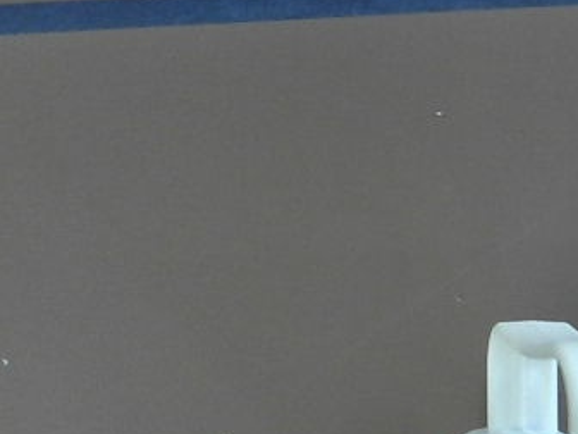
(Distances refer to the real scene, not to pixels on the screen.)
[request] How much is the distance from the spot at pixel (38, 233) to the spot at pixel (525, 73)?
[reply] approximately 167mm
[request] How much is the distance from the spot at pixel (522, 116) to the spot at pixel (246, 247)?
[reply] approximately 98mm
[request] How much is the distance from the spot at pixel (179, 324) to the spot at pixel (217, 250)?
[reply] approximately 28mm
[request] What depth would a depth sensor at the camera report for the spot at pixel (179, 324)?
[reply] approximately 267mm
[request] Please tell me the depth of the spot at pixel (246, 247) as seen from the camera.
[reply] approximately 264mm
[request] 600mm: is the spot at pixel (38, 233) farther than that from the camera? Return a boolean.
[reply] false
